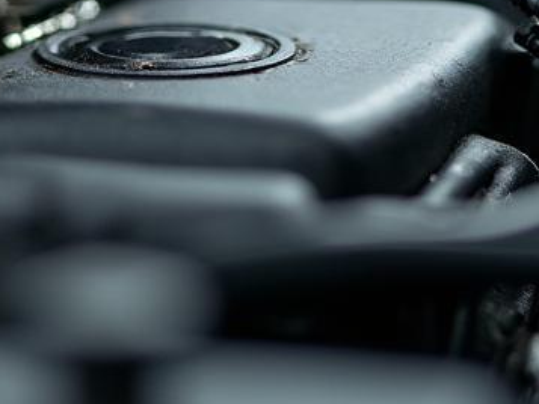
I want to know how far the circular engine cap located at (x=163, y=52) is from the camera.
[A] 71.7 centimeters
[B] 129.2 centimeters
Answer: [A] 71.7 centimeters
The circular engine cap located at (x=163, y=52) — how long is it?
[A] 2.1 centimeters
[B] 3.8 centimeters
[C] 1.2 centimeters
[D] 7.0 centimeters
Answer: [D] 7.0 centimeters
